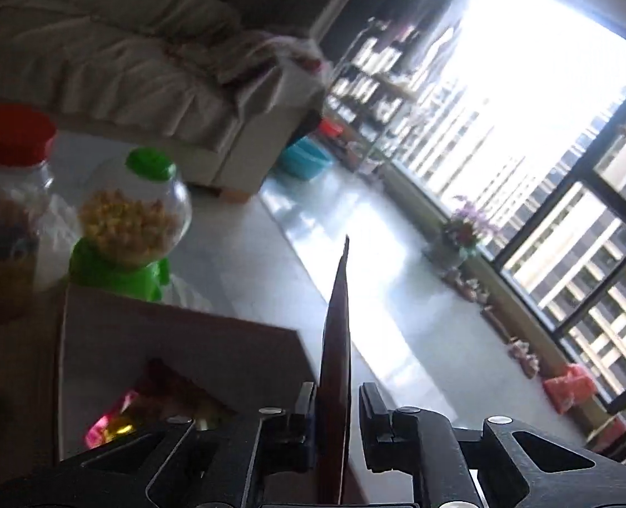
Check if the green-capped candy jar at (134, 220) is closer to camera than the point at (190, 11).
Yes.

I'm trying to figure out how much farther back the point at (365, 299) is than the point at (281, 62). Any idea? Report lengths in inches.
15.2 inches behind.

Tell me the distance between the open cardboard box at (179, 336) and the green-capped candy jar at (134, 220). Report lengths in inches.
Estimated: 3.6 inches.

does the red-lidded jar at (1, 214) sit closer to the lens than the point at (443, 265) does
Yes.

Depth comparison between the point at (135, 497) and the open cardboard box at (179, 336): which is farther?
Looks like the open cardboard box at (179, 336).

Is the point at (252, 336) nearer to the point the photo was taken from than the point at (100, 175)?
No.

